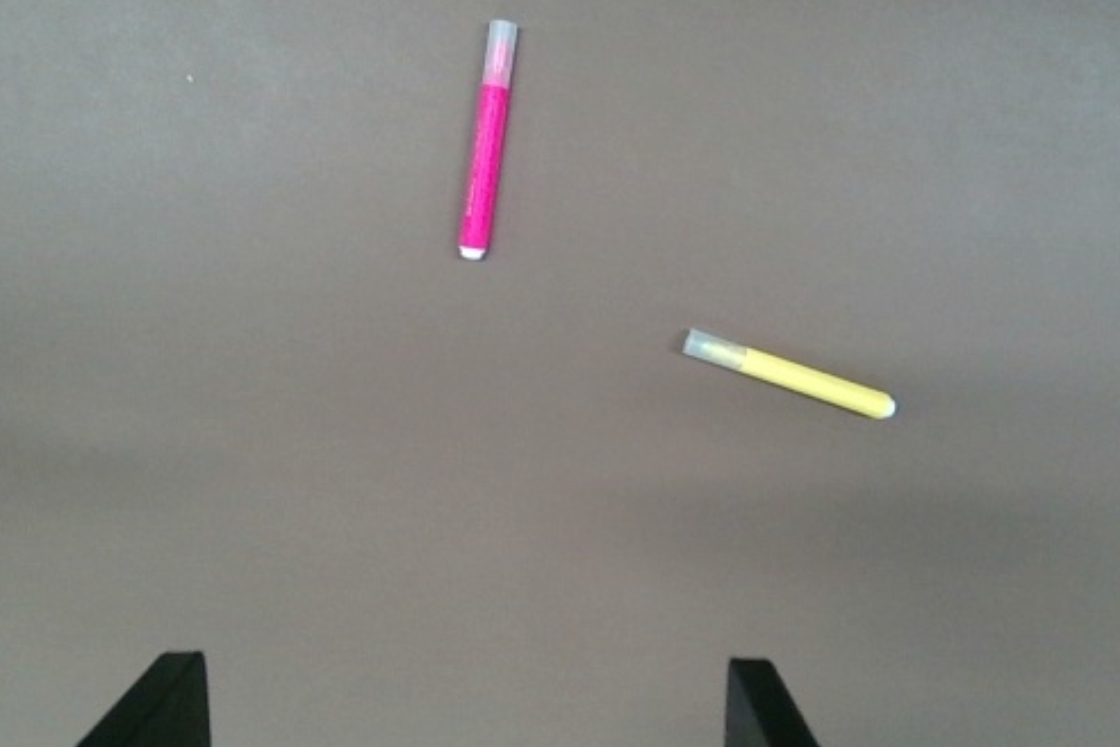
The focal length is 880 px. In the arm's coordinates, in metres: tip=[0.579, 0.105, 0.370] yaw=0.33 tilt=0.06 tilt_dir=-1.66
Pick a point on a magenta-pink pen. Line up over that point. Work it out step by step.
Magenta-pink pen: at (481, 185)
Going straight down, the gripper lands at: (526, 352)
Offset right in the image ≈ -0.025 m
Offset up in the image ≈ 0.100 m
Image right, in the arm's axes = (cos(yaw), sin(yaw)) = (cos(0.33), sin(0.33)) = (0.946, 0.324)
Image up, in the arm's axes = (-sin(yaw), cos(yaw)) = (-0.324, 0.946)
Move = offset right × image right + offset up × image up = -0.025 × (0.946, 0.324) + 0.100 × (-0.324, 0.946) = (-0.056, 0.087) m
New position = tip + move = (0.579, 0.105) + (-0.056, 0.087) = (0.523, 0.192) m
Length of the move = √((-0.056)² + 0.087²) = 0.103 m
Lined up to begin with (within 0.02 m)? 0.103 ≥ 0.02, so no
